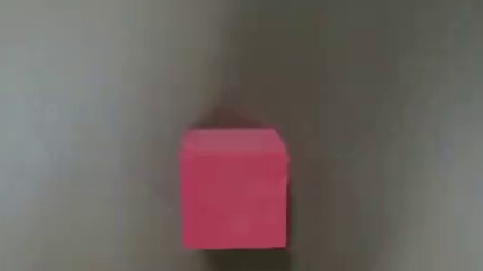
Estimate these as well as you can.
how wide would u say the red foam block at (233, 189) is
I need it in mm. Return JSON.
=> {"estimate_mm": 61}
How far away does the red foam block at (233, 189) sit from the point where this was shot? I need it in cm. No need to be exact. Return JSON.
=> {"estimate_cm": 25}
